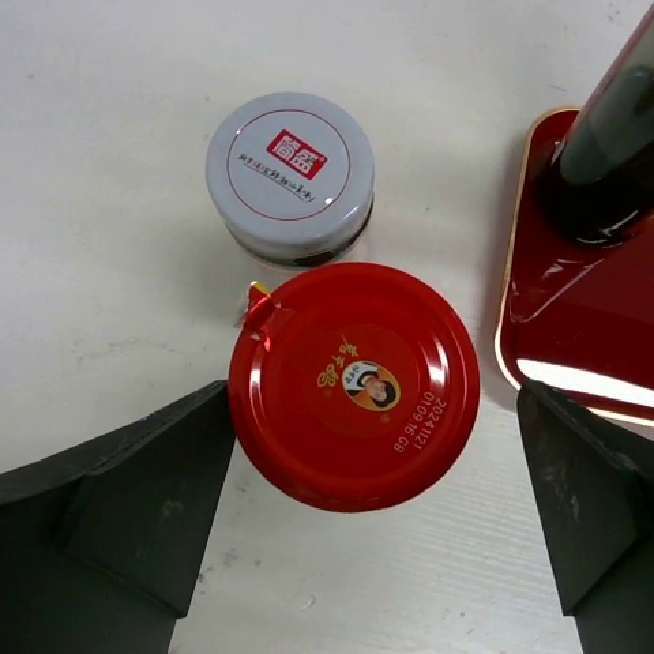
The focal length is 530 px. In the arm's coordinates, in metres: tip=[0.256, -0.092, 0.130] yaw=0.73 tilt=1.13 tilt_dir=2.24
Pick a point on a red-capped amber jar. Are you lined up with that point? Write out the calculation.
Red-capped amber jar: pixel (352, 386)
Spot straight below the gripper: (376, 393)
Error right in the image ≈ -0.007 m
Error up in the image ≈ 0.000 m
Image right, in the arm's axes = (cos(yaw), sin(yaw)) = (cos(0.73), sin(0.73)) = (0.745, 0.667)
Image up, in the arm's axes = (-sin(yaw), cos(yaw)) = (-0.667, 0.745)
Move = error right · image right + error up · image up = -0.007 · (0.745, 0.667) + 0.000 · (-0.667, 0.745) = (-0.005, -0.005) m
Goal = tip + move = (0.256, -0.092) + (-0.005, -0.005) = (0.251, -0.097) m
Length of the move = √((-0.005)² + (-0.005)²) = 0.007 m
Lined up (within 0.02 m)? 0.007 < 0.02, so yes
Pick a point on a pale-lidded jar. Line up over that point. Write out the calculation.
Pale-lidded jar: pixel (290, 176)
Spot straight below the gripper: (376, 393)
Error right in the image ≈ -0.029 m
Error up in the image ≈ 0.080 m
Image right, in the arm's axes = (cos(yaw), sin(yaw)) = (cos(0.73), sin(0.73)) = (0.745, 0.667)
Image up, in the arm's axes = (-sin(yaw), cos(yaw)) = (-0.667, 0.745)
Move = error right · image right + error up · image up = -0.029 · (0.745, 0.667) + 0.080 · (-0.667, 0.745) = (-0.075, 0.040) m
Goal = tip + move = (0.256, -0.092) + (-0.075, 0.040) = (0.181, -0.052) m
Length of the move = √((-0.075)² + 0.040²) = 0.085 m
Already lined up (within 0.02 m)? 0.085 ≥ 0.02, so no
